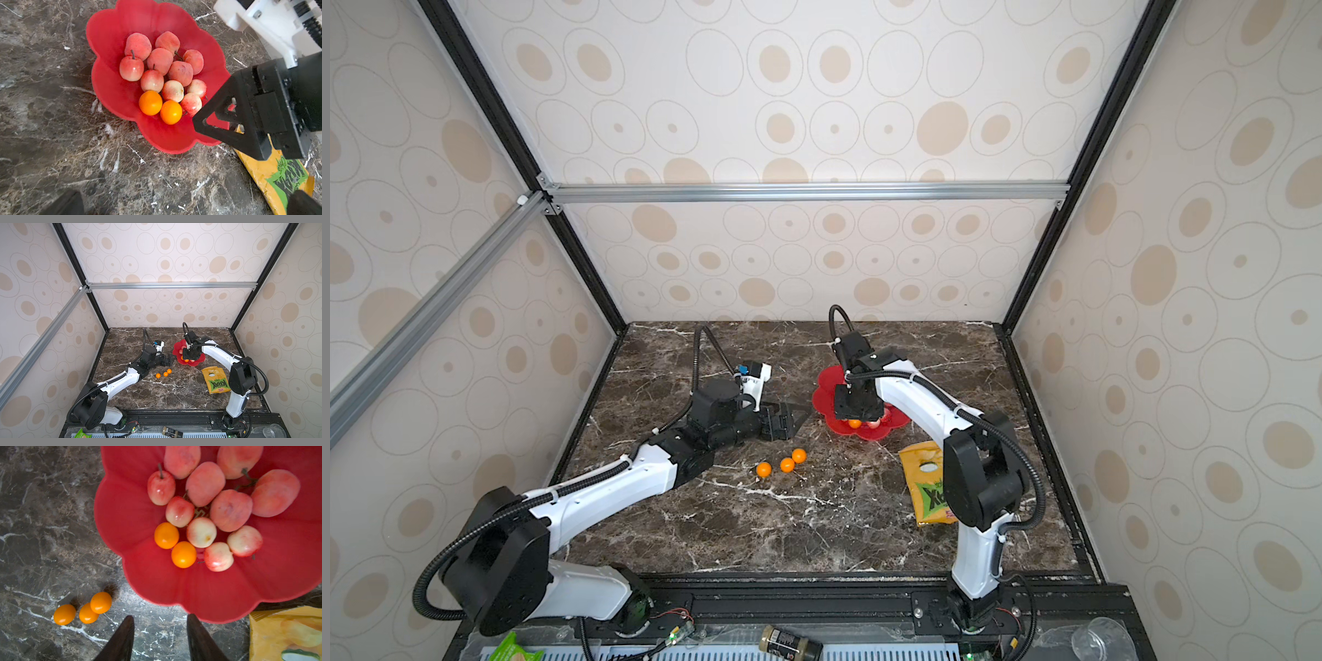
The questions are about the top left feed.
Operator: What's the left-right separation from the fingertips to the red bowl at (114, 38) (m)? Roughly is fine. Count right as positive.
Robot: -0.10
